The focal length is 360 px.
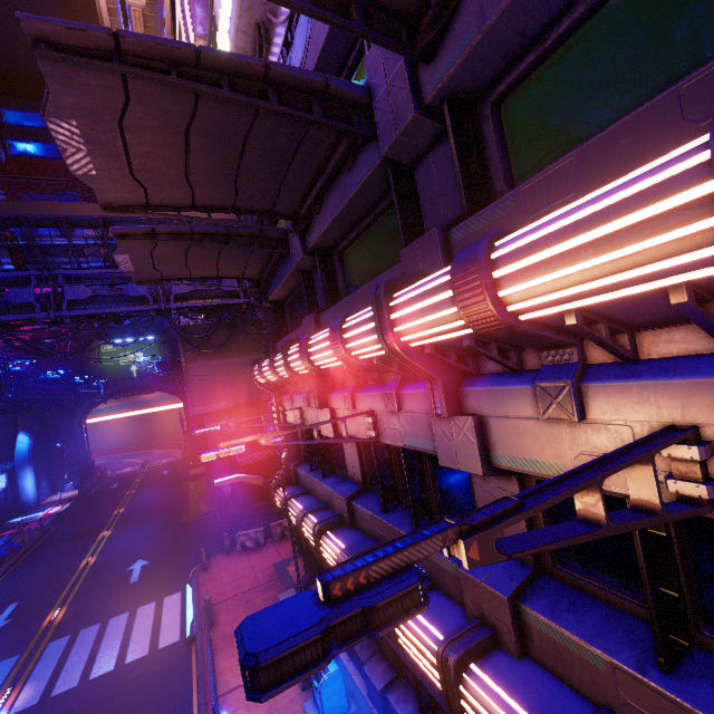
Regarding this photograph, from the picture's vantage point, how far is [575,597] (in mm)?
4156

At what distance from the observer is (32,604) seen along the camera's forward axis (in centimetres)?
1802

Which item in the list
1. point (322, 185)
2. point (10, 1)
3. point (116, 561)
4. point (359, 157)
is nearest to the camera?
point (359, 157)

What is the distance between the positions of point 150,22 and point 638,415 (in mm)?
21536

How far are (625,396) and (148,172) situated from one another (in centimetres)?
773

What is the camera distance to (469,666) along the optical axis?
4.38 metres

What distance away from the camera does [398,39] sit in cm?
447

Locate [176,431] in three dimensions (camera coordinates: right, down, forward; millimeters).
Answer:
(-34161, 14066, 67688)

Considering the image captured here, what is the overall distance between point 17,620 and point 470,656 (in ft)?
75.2

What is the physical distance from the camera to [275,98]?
493 centimetres

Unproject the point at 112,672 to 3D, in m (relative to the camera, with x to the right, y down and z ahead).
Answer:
(-8.42, 10.84, 12.27)

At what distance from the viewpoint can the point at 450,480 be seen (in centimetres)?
639

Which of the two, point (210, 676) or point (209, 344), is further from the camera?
point (209, 344)

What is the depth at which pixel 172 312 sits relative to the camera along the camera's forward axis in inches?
814

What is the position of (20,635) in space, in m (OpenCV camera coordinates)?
(-14.57, 12.06, 15.47)

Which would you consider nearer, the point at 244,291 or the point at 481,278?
the point at 481,278

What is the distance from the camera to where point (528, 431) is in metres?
3.91

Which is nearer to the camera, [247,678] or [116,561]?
[247,678]

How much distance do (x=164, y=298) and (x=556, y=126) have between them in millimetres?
21323

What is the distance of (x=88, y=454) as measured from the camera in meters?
48.1

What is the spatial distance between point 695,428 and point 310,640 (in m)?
2.96

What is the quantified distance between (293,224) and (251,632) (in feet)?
28.4

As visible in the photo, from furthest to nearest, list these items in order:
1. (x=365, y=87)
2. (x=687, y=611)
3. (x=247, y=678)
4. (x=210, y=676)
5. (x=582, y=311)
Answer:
(x=210, y=676), (x=365, y=87), (x=687, y=611), (x=582, y=311), (x=247, y=678)
